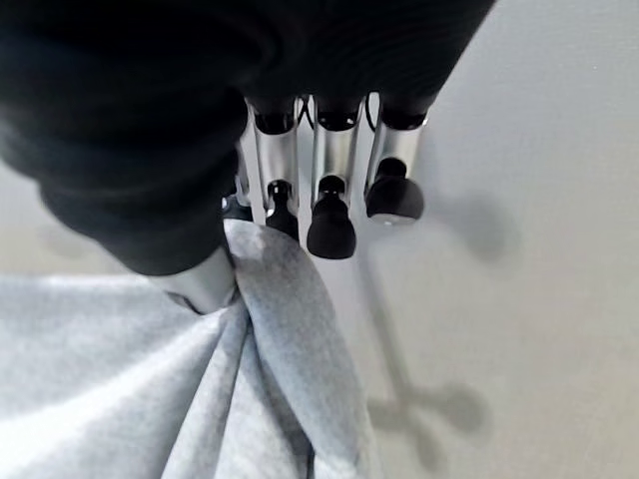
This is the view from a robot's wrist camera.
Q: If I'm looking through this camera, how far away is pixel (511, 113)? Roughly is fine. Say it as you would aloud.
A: Ten inches
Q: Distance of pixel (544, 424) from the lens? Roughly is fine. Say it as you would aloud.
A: Ten inches
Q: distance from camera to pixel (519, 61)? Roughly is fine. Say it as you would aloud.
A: Ten inches
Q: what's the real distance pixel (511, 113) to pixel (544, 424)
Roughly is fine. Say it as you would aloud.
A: Ten inches
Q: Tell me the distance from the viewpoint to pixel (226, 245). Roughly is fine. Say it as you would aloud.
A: Three inches
